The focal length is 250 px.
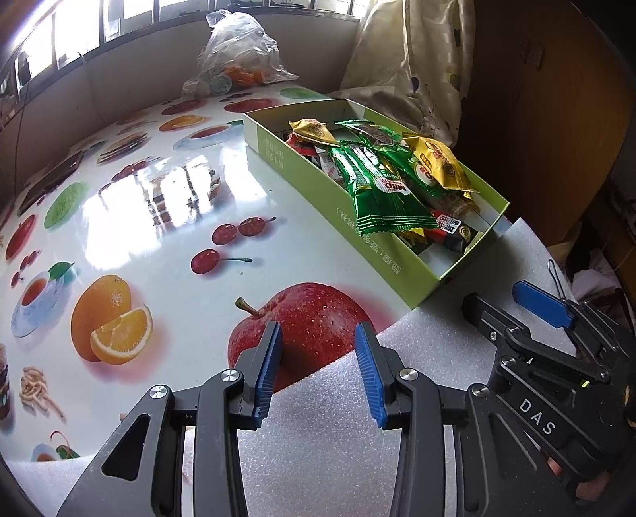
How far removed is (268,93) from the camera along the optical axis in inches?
14.88

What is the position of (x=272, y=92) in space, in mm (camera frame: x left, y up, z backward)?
(85, 339, -381)

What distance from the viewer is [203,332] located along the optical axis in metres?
0.123

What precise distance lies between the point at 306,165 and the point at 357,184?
48 millimetres

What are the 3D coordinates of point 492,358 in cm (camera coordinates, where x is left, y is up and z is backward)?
(-11.5, -6.0, -12.1)

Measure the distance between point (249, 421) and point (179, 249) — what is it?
0.435ft

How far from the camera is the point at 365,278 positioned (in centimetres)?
15.4

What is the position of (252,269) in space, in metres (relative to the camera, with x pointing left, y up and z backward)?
(0.040, -0.001, -0.150)

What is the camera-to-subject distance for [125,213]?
170mm

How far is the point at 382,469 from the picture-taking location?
84 millimetres

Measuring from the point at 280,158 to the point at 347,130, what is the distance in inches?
5.31

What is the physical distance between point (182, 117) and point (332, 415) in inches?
17.59

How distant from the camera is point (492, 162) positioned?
2.095 feet

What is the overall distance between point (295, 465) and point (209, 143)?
310 millimetres

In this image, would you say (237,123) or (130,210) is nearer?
(130,210)

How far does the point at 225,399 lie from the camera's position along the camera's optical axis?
0.211 ft

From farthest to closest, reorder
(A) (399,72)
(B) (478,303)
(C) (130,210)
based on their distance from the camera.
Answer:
(A) (399,72) → (C) (130,210) → (B) (478,303)

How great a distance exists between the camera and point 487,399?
57 mm

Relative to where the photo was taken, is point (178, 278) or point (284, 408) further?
point (178, 278)

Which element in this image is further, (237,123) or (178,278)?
(237,123)

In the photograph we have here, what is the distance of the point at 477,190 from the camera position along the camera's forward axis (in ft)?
0.631

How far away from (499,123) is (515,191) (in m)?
0.241

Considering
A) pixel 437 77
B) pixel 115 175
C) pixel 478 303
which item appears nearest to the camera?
pixel 478 303
